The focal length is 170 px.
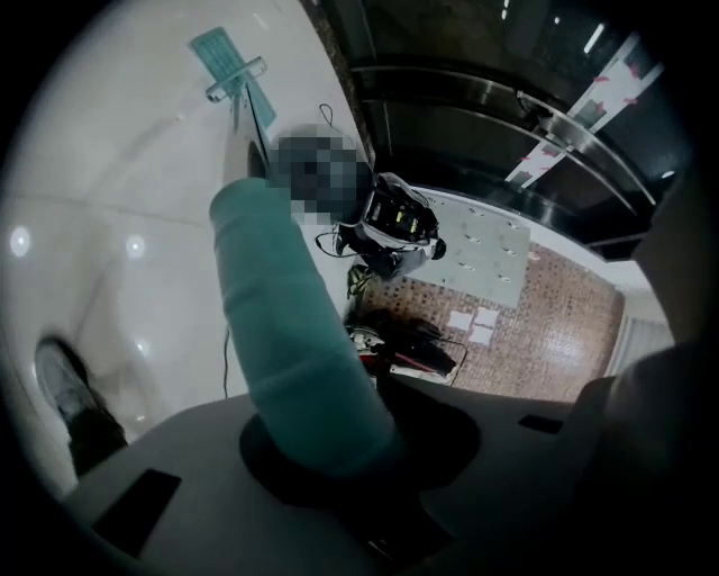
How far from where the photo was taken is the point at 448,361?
1.724 metres

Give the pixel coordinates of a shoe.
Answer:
(67, 389)

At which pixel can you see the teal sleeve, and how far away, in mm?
[294,336], 65 mm

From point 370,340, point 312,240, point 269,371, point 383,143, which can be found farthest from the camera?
point 370,340

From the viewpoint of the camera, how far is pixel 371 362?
1.757m

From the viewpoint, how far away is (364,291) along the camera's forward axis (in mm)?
2085

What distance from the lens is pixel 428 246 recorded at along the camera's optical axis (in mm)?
800

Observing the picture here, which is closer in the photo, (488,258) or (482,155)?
(482,155)

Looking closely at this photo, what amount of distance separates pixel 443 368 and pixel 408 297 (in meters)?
0.899

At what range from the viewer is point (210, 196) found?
309 millimetres

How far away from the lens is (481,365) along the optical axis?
6.080 ft

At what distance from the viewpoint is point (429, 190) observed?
146.4 cm

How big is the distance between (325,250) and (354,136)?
71.5 cm

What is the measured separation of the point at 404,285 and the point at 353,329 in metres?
0.802

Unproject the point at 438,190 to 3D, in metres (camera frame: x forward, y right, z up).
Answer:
(1.422, 0.763, 0.930)

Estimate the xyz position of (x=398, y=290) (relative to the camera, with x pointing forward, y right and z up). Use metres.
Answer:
(2.015, 0.468, -0.046)

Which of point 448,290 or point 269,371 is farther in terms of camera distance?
point 448,290

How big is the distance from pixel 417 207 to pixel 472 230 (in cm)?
111.8

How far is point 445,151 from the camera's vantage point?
1.113 metres
